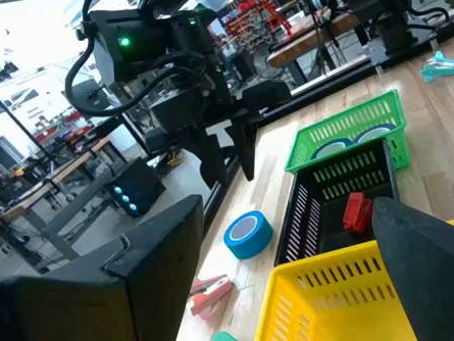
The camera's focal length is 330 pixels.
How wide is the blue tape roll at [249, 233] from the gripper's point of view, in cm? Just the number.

5.8

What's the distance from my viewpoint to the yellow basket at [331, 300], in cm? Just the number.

27.3

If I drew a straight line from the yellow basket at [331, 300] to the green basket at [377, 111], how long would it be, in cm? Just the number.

27.7

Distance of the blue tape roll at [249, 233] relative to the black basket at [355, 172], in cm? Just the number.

14.8

